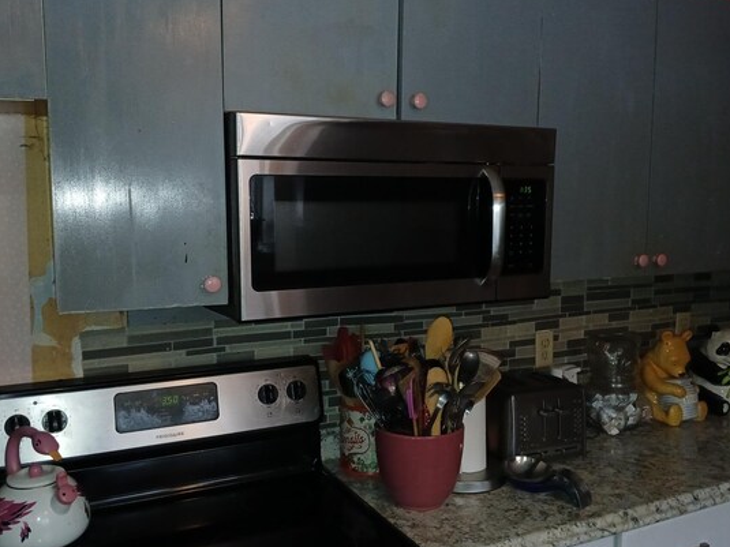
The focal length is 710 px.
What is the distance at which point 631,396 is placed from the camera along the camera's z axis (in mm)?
1908

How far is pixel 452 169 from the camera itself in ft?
4.68

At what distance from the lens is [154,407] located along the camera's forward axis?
1461 millimetres

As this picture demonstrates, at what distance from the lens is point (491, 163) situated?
1470mm

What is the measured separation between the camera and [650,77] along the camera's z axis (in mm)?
1732

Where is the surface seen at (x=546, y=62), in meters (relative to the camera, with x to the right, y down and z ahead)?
(0.40, -0.47, 1.58)

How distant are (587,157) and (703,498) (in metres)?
0.79

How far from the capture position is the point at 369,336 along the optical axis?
1748 mm

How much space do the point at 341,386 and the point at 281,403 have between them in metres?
0.14

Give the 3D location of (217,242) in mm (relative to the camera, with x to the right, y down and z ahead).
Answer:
(-266, -57, 1286)

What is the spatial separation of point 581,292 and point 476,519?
3.00 feet

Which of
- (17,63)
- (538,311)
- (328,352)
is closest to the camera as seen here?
(17,63)

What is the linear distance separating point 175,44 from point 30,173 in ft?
1.43

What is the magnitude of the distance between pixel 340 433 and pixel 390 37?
88 centimetres

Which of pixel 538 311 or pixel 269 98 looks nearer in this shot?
pixel 269 98

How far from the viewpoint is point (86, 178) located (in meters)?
1.18

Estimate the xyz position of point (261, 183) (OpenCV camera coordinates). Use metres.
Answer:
(-0.19, -0.16, 1.27)

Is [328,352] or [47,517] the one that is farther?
[328,352]

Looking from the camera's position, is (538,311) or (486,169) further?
(538,311)

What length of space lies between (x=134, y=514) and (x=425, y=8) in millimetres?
1168

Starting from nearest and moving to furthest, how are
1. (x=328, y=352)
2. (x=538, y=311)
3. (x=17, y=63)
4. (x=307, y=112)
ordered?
(x=17, y=63), (x=307, y=112), (x=328, y=352), (x=538, y=311)

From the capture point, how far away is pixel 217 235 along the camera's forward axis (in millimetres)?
1284

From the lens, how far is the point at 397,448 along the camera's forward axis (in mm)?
1366
